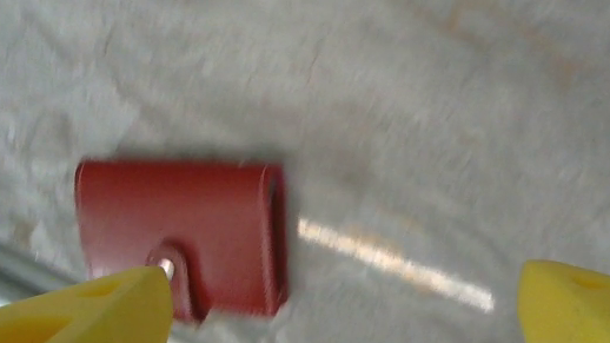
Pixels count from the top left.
Do you know how wide the red card holder located at [205, 222] is, in centimeters? Answer in JSON. -> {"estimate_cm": 10.6}
From the camera, how far is the red card holder located at [205, 222], in centimeters? Answer in JSON. -> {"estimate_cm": 21.6}
